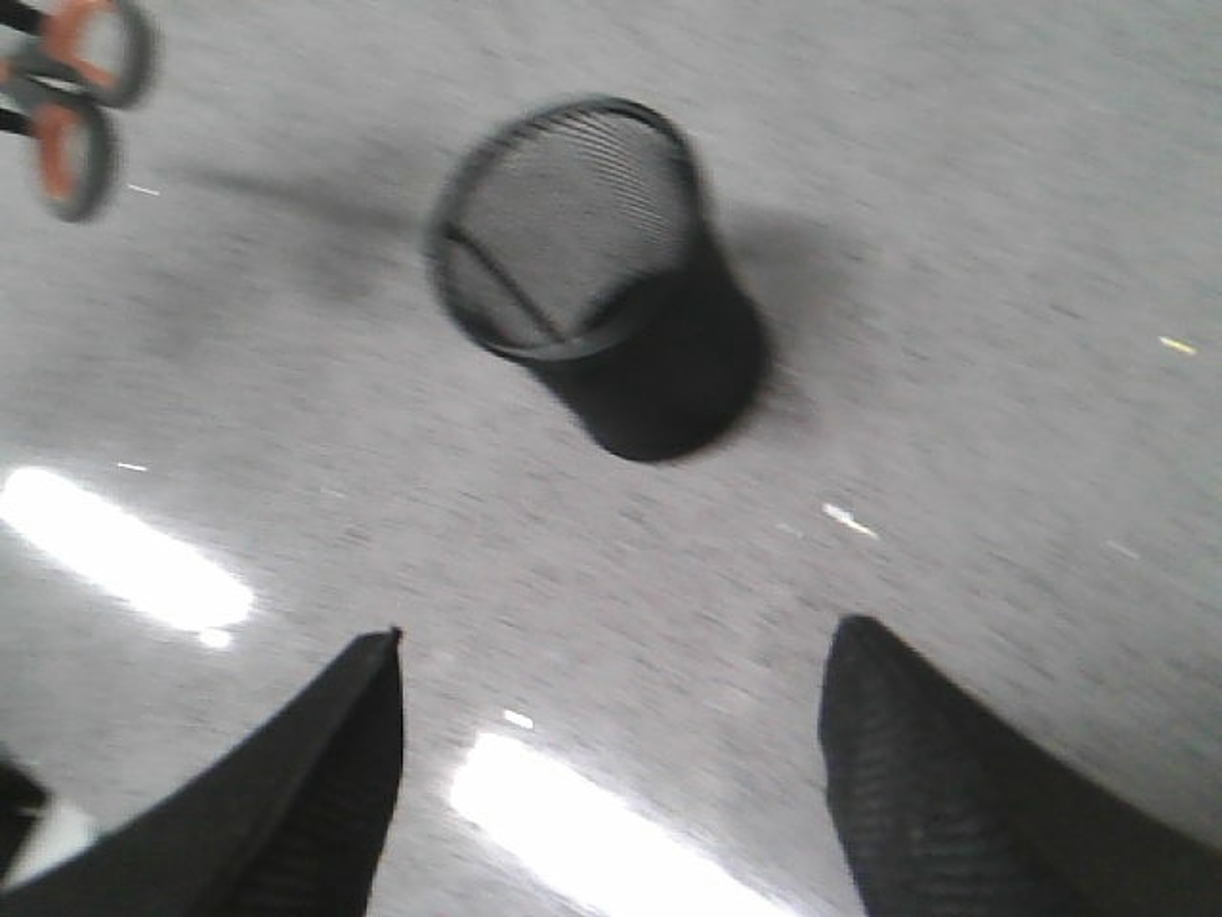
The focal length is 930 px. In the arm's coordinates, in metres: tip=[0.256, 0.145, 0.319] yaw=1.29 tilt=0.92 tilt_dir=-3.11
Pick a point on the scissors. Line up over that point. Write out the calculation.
Scissors: pixel (58, 86)
Where the gripper would land: (877, 837)
Gap right in the image ≈ -0.222 m
Gap up in the image ≈ 0.246 m
Image right, in the arm's axes = (cos(yaw), sin(yaw)) = (cos(1.29), sin(1.29)) = (0.277, 0.961)
Image up, in the arm's axes = (-sin(yaw), cos(yaw)) = (-0.961, 0.277)
Move = gap right × image right + gap up × image up = -0.222 × (0.277, 0.961) + 0.246 × (-0.961, 0.277) = (-0.298, -0.145) m
Goal = tip + move = (0.256, 0.145) + (-0.298, -0.145) = (-0.042, 0.000) m
Distance to move = √((-0.298)² + (-0.145)²) = 0.331 m
Lined up before the move (within 0.02 m)? 0.331 ≥ 0.02, so no
